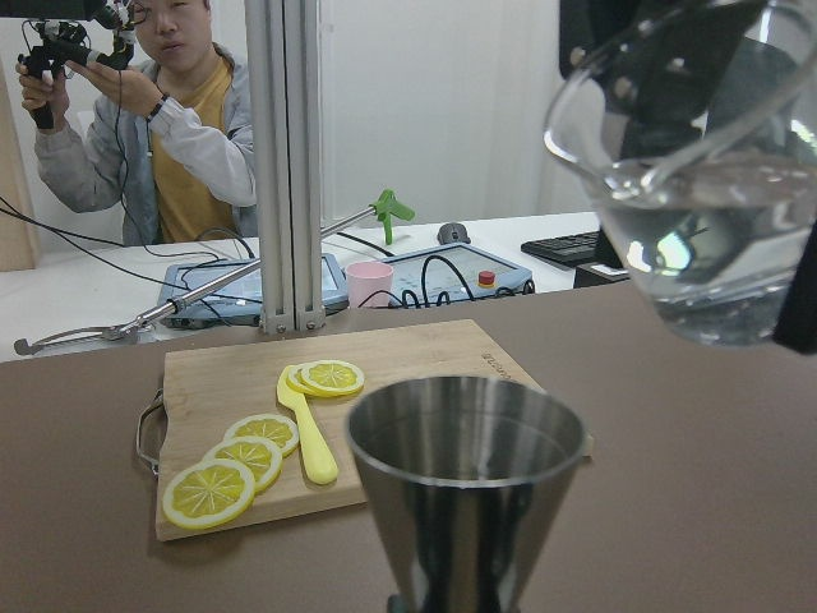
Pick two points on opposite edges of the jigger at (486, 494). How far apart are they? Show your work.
Physical span ≈ 5.2 cm
Edges: (367, 494), (563, 494)
Apparent span = 563 − 367 = 196 px
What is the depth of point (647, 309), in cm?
77.1
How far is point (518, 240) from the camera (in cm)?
137.8
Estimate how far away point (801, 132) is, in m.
0.104
